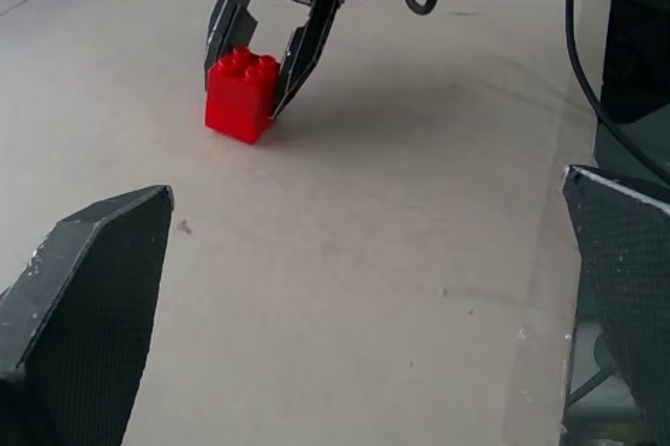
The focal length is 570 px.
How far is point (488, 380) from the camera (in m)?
0.211
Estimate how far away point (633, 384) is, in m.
0.079
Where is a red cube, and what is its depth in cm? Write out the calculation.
Pixel: (242, 95)
Edges: (232, 137), (248, 47)
Size in pixels = sqrt((248 - 232)^2 + (137 - 47)^2) = 91 px
True size ≈ 4.7 cm
Distance from the camera = focal length * true size / size in pixels = 570 * 4.7 / 91 = 29.4 cm
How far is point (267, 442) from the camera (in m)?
0.185
